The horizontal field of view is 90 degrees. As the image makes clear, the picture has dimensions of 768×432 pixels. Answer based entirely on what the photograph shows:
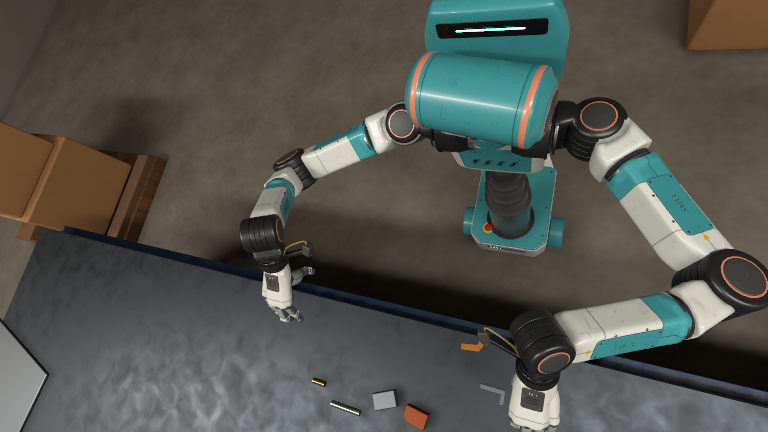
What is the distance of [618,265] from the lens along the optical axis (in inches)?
66.27

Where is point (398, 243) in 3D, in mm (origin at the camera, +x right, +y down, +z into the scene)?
(77, 147, 2050)

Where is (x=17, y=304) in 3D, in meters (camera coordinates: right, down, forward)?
(-1.542, 0.372, 1.617)

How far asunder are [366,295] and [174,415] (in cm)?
101.4

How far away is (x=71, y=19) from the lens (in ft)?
12.733

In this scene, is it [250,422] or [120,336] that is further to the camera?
[120,336]

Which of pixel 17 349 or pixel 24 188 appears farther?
pixel 24 188

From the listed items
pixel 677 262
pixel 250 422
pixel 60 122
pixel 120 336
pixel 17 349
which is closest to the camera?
pixel 677 262

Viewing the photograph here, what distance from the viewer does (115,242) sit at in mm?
1642

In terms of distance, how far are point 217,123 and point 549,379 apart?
2773mm

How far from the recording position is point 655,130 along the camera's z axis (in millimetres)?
1787

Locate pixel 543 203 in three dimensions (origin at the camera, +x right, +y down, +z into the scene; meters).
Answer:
(0.684, -0.054, 1.648)

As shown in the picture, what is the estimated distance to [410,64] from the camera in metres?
2.349

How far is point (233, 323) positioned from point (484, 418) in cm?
80.5

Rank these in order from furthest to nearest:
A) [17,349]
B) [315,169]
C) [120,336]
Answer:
[17,349], [120,336], [315,169]

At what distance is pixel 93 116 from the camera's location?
328.9 centimetres

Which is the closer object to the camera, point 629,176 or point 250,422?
point 629,176

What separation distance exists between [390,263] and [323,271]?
395 mm

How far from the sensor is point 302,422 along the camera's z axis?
1.076 m

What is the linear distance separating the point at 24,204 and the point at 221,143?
114.1 cm

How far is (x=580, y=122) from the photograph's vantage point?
732mm

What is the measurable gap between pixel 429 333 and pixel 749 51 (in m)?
2.005

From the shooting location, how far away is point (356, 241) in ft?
7.006
